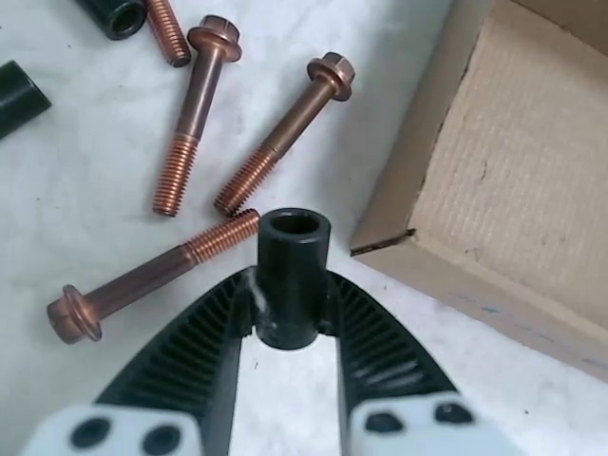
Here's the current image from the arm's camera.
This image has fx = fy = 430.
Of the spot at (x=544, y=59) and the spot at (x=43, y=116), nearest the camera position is the spot at (x=43, y=116).
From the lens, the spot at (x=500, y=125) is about 22 cm away.
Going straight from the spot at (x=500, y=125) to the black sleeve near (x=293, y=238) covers 16 cm.
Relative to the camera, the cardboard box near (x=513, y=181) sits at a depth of 22 cm.
